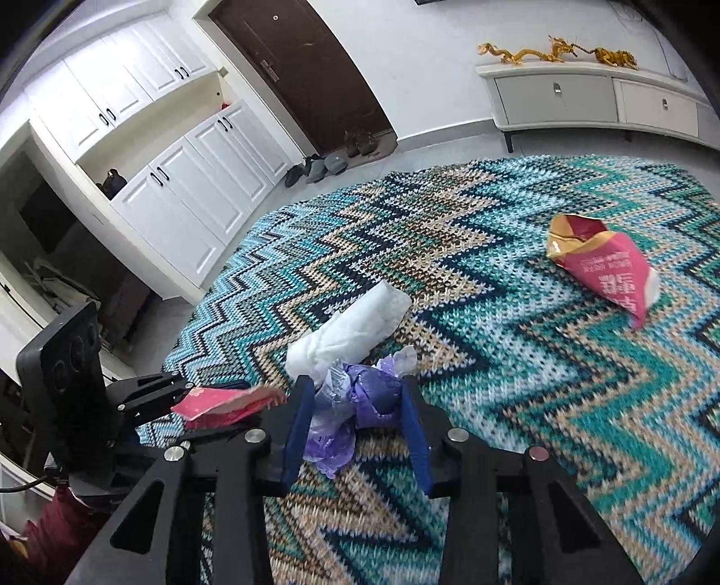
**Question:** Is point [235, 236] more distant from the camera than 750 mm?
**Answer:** yes

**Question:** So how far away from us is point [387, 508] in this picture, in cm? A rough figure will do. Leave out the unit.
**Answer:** 10

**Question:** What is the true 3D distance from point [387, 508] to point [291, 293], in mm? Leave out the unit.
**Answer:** 183

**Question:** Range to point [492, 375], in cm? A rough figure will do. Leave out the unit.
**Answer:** 11

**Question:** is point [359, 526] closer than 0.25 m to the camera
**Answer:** yes

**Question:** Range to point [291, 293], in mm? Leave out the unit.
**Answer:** 234

